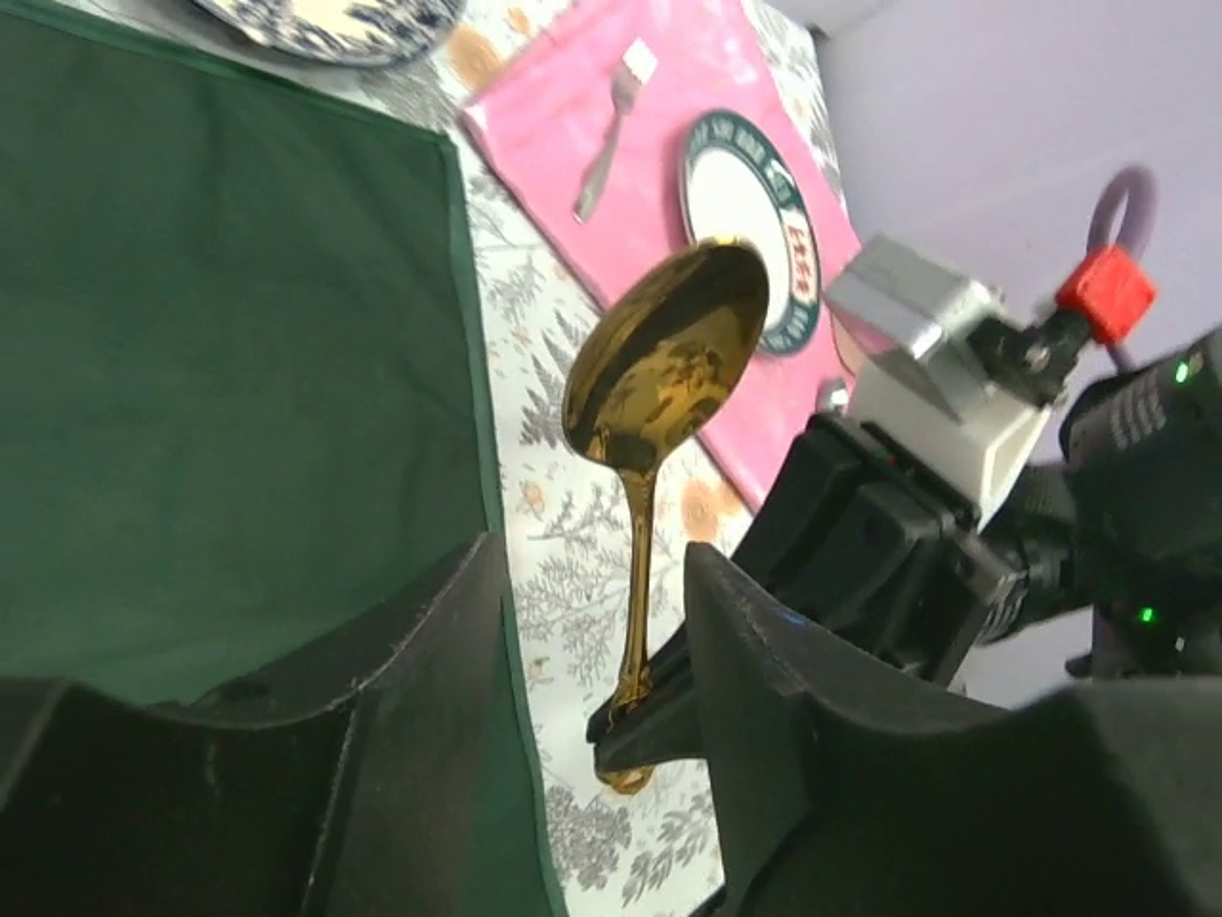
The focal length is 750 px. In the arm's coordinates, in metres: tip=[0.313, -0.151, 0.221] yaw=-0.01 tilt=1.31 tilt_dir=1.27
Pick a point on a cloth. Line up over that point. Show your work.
Cloth: pixel (249, 444)
Going straight down, the gripper lands at: (203, 620)
Error right in the image: about 0.005 m
Error up in the image: about 0.070 m
Image right, in the arm's axes = (cos(yaw), sin(yaw)) = (cos(-0.01), sin(-0.01)) = (1.000, -0.010)
Image up, in the arm's axes = (-sin(yaw), cos(yaw)) = (0.010, 1.000)
Move = error right * image right + error up * image up = 0.005 * (1.000, -0.010) + 0.070 * (0.010, 1.000) = (0.006, 0.070) m
Goal = tip + move = (0.313, -0.151) + (0.006, 0.070) = (0.319, -0.081) m
Length of the move = sqrt(0.006^2 + 0.070^2) = 0.070 m
Lined up before the move (within 0.02 m)? 0.070 >= 0.02, so no
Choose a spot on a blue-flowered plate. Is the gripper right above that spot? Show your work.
Blue-flowered plate: pixel (354, 33)
Going straight down, the gripper lands at: (203, 620)
Error right in the image: about 0.013 m
Error up in the image: about 0.275 m
Image right, in the arm's axes = (cos(yaw), sin(yaw)) = (cos(-0.01), sin(-0.01)) = (1.000, -0.010)
Image up, in the arm's axes = (-sin(yaw), cos(yaw)) = (0.010, 1.000)
Move = error right * image right + error up * image up = 0.013 * (1.000, -0.010) + 0.275 * (0.010, 1.000) = (0.016, 0.275) m
Goal = tip + move = (0.313, -0.151) + (0.016, 0.275) = (0.329, 0.124) m
Length of the move = sqrt(0.016^2 + 0.275^2) = 0.275 m
Lined up (within 0.02 m)? 0.275 >= 0.02, so no
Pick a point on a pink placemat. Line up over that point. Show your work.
Pink placemat: pixel (541, 123)
Going straight down, the gripper lands at: (203, 620)
Error right in the image: about 0.137 m
Error up in the image: about 0.306 m
Image right, in the arm's axes = (cos(yaw), sin(yaw)) = (cos(-0.01), sin(-0.01)) = (1.000, -0.010)
Image up, in the arm's axes = (-sin(yaw), cos(yaw)) = (0.010, 1.000)
Move = error right * image right + error up * image up = 0.137 * (1.000, -0.010) + 0.306 * (0.010, 1.000) = (0.140, 0.305) m
Goal = tip + move = (0.313, -0.151) + (0.140, 0.305) = (0.453, 0.154) m
Length of the move = sqrt(0.140^2 + 0.305^2) = 0.336 m
Lined up before the move (within 0.02 m)? 0.336 >= 0.02, so no
